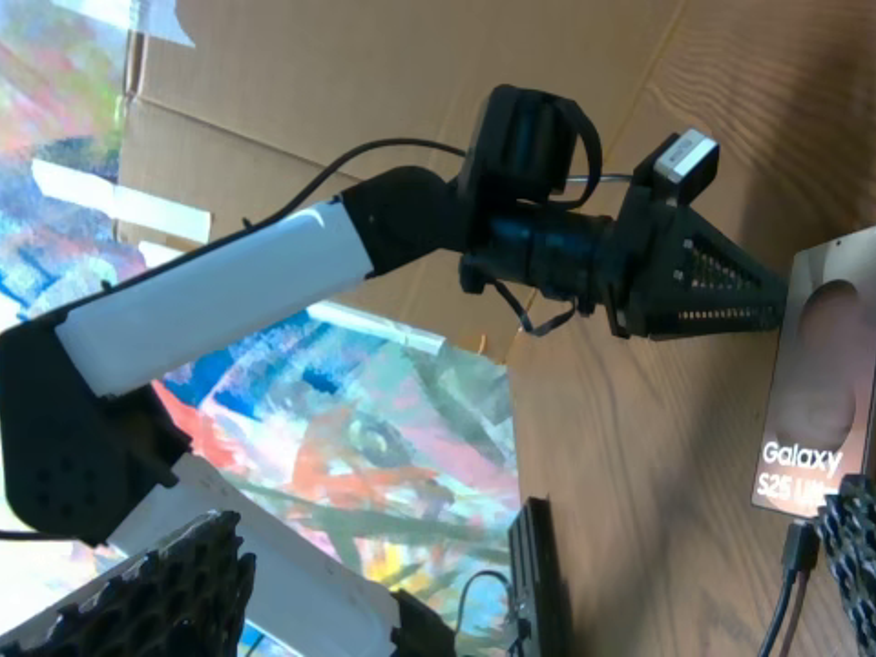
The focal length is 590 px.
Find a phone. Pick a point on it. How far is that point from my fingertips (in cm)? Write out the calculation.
Where the fingertips would meet: at (509, 543), depth ≈ 9.5 cm
Phone: at (834, 353), depth ≈ 31.7 cm
Ahead = object depth - fingertip depth = 31.7 - 9.5 = 22.2 cm
Right of the fingertips ≈ 17.4 cm
Down from the fingertips ≈ -2.0 cm
Distance = √(ahead² + right² + down²) = √(22.2² + 17.4² + (-2.0)²) = 28.3 cm
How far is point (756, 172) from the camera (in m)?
0.454
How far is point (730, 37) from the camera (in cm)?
56.7
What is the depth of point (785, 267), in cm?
38.8
